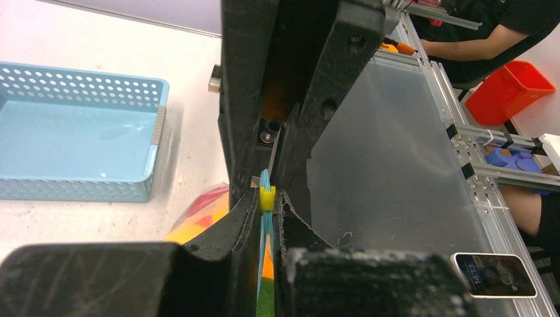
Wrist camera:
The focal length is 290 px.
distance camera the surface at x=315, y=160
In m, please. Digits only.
0.581
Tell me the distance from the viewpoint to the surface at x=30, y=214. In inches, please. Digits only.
16.2
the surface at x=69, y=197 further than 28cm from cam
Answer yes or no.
Yes.
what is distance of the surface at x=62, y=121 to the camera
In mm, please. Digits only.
503
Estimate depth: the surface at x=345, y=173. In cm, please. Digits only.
58.0
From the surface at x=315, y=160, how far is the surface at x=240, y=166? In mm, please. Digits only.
444
